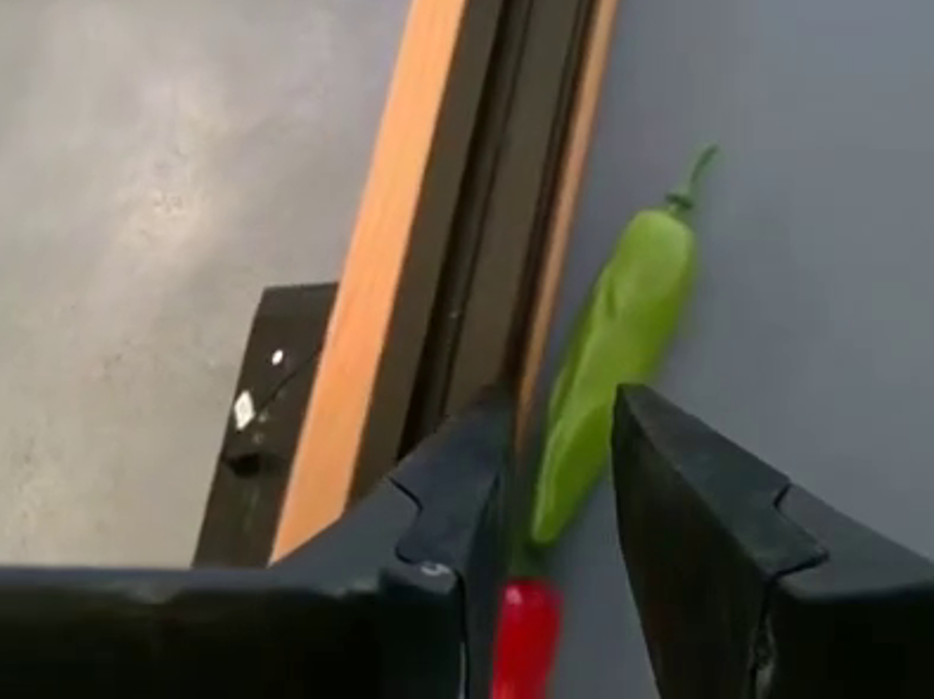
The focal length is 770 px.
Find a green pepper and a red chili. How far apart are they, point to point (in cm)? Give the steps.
Green pepper: at (638, 297), depth ≈ 12.1 cm
Red chili: at (532, 603), depth ≈ 11.7 cm
Gap in the image plane ≈ 4.9 cm
Depth gap = 12.1 − 11.7 = 0.4 cm
Distance = √(gap in the image plane² + depth gap²) = √(4.9² + 0.4²) = 4.9 cm
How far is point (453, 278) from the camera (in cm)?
12.2
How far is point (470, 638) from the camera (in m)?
0.056
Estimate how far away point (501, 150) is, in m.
0.126
